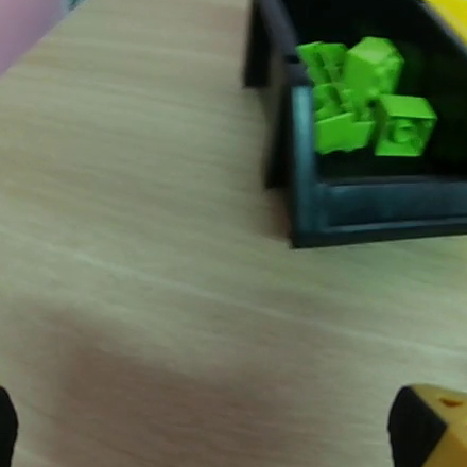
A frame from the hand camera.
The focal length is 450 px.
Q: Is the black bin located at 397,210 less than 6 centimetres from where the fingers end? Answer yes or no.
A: no
